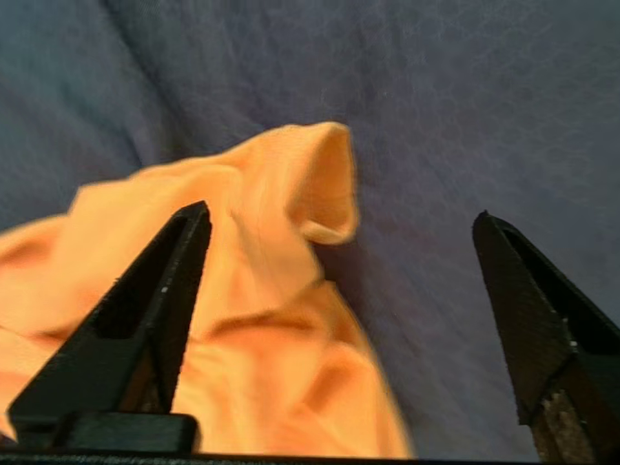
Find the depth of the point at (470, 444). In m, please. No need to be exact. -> 0.19 meters
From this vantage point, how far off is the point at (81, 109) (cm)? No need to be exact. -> 19 centimeters
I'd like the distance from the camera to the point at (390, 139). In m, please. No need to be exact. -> 0.16 meters
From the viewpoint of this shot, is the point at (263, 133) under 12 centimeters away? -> no
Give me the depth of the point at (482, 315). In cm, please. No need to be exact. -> 17 centimeters
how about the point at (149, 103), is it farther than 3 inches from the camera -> yes
